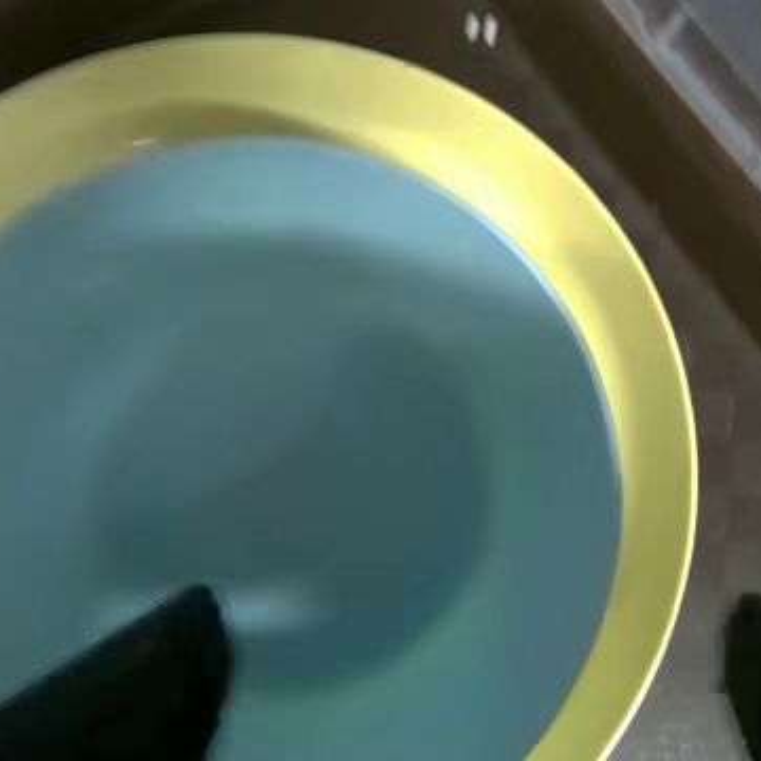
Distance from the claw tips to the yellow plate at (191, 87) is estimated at 5 inches.
